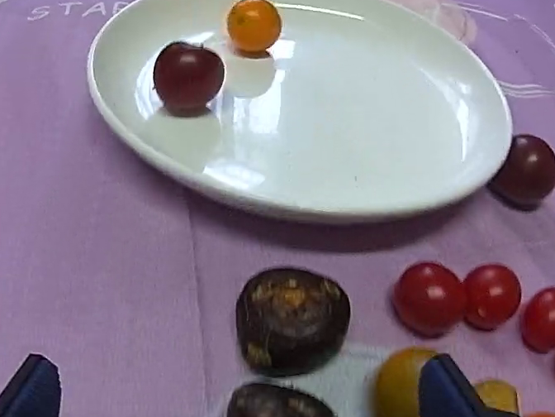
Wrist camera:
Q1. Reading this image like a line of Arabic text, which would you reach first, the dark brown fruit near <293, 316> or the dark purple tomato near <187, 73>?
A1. The dark brown fruit.

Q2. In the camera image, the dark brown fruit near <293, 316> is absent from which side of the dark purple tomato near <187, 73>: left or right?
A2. Left.

